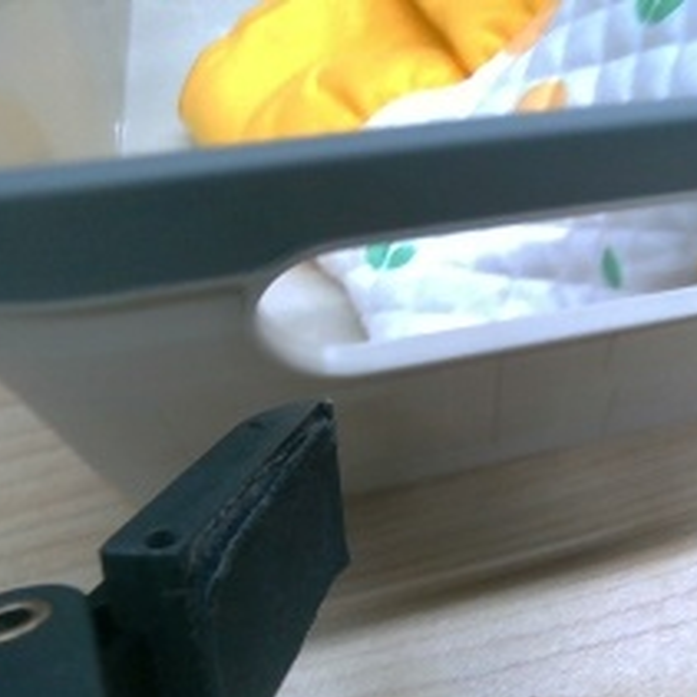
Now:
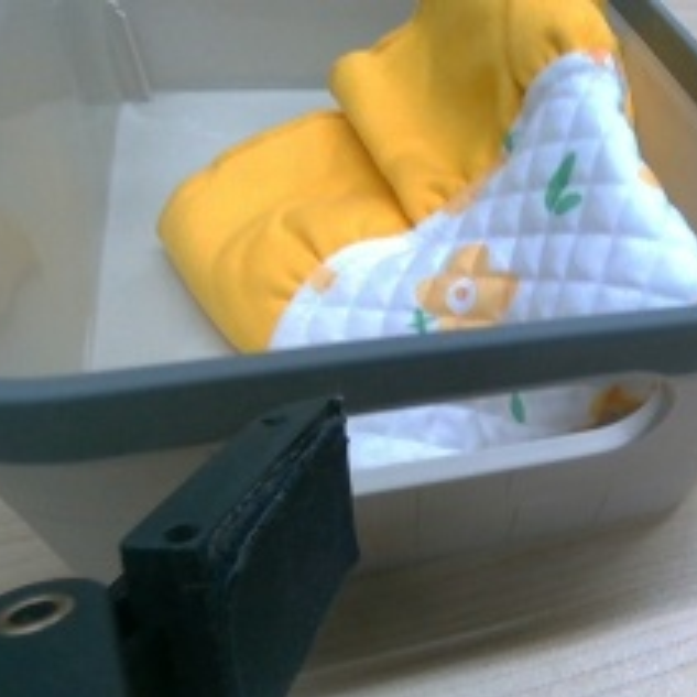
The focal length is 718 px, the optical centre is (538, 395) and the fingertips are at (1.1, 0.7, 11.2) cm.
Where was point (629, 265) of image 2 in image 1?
out of view
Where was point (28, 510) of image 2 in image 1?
[25, 386]
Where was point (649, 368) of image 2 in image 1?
out of view
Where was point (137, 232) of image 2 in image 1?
[157, 120]
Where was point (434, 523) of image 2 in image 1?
[517, 408]
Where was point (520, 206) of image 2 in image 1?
[603, 24]
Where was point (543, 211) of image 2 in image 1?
[634, 23]
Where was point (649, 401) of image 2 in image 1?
out of view
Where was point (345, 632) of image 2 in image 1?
[416, 546]
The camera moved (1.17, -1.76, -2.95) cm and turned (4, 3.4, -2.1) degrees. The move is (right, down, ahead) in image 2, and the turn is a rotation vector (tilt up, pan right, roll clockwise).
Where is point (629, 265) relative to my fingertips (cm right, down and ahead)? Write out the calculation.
Same point in image 1: out of view, so can't triangulate
Depth by eye ≈ 15.9 cm
Right of the camera = (x − centre x) × depth ÷ focal length = (629 − 538) × 15.9 ÷ 718 = 2.0 cm
Down from the camera = (y − centre y) × depth ÷ focal length = (265 − 395) × 15.9 ÷ 718 = -2.9 cm
Offset = (right, down, depth) − fingertips = (2.0, -2.9, 15.9) − (1.1, 0.7, 11.2) = (0.9, -3.6, 4.7) cm
Is that point where the fingertips would close? no
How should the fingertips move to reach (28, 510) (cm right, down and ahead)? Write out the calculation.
Same point in image 1: (25, 386)
Lens distortion: small
Corrected for the turn = (25, 386) rotated by (-4, -3.4, 2.1) degrees = (-43, 416)
Parallax in y = 416 − 510 = -94 px
Pixels from centre = 416 − 395 = 21 px
Depth = (focal length × move down − pixels from centre × move ahead) ÷ parallax = (718 × (-1.76) − 21 × (-2.95)) ÷ (-94) = (-1263.68 − (-61.95)) ÷ (-94) = -1201.73 ÷ (-94) = 12.8 cm
Right of the camera = (x − centre x) × depth ÷ focal length = (28 − 538) × 12.8 ÷ 718 = -9.1 cm
Down from the camera = (y − centre y) × depth ÷ focal length = (510 − 395) × 12.8 ÷ 718 = 2.1 cm
Offset = (right, down, depth) − fingertips = (-9.1, 2.1, 12.8) − (1.1, 0.7, 11.2) = (-10.2, 1.4, 1.6) cm
Is that point where the fingertips would close? no
